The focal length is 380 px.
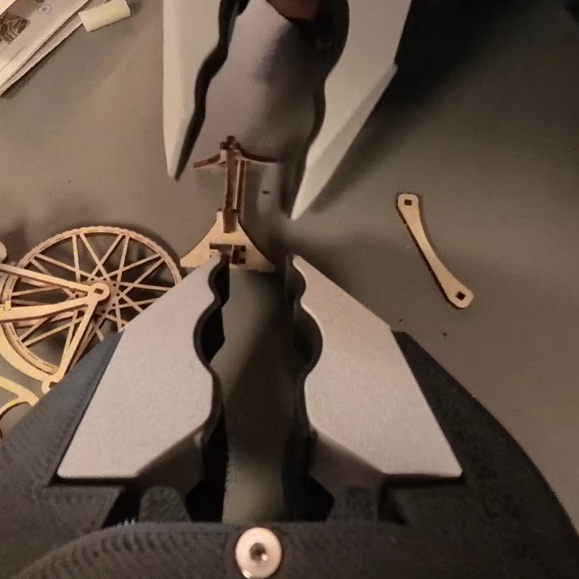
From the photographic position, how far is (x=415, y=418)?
2.96 inches

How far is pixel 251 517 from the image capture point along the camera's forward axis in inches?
5.07

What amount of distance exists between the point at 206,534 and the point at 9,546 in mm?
29

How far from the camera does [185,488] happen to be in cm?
6.9

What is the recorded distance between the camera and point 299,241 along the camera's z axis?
0.554 ft

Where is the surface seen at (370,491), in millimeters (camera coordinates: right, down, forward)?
(13, 34, 64)

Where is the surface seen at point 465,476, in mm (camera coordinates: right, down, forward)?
(29, 32, 65)

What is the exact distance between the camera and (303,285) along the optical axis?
0.12 m

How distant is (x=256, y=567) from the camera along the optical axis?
0.05 meters

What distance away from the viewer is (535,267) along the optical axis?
6.67 inches

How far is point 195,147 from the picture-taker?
18.5 centimetres

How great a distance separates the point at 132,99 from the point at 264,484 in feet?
0.64

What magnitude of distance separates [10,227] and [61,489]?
6.04 inches

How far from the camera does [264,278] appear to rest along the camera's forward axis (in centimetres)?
16.2

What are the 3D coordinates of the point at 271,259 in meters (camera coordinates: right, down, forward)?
(-0.009, -0.013, 0.165)
